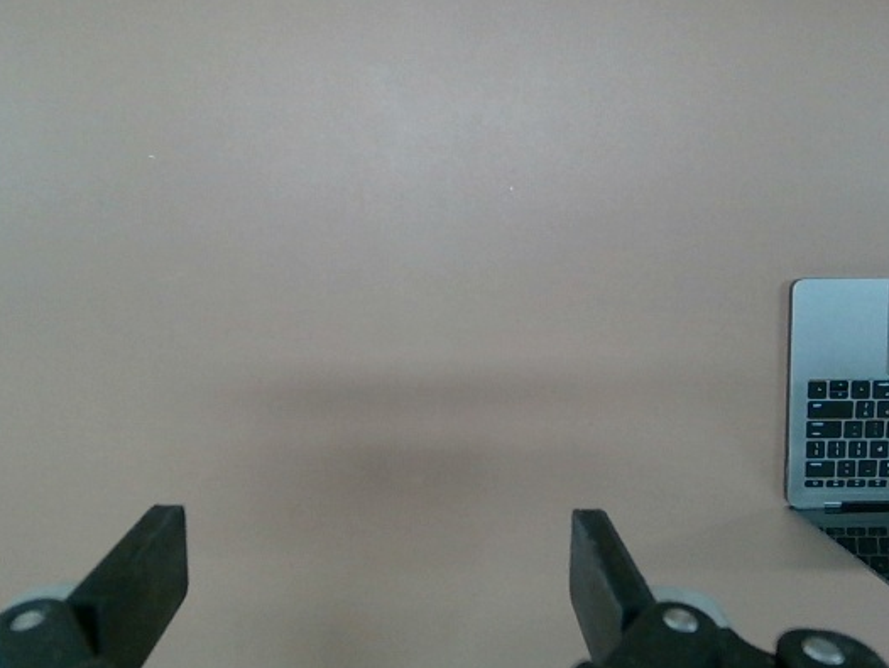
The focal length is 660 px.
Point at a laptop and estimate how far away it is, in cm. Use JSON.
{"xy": [874, 342], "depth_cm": 58.2}
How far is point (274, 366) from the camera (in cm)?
60.9
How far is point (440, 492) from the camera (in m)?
0.611
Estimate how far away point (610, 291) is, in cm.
59.3
